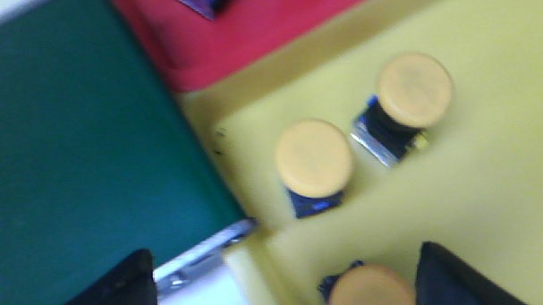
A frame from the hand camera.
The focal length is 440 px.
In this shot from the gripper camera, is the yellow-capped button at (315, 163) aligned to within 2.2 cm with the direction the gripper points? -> Yep
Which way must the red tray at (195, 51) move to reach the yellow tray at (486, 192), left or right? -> Right
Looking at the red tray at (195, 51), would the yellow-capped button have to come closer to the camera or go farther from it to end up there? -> Farther
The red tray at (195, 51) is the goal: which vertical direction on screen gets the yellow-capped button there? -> Up
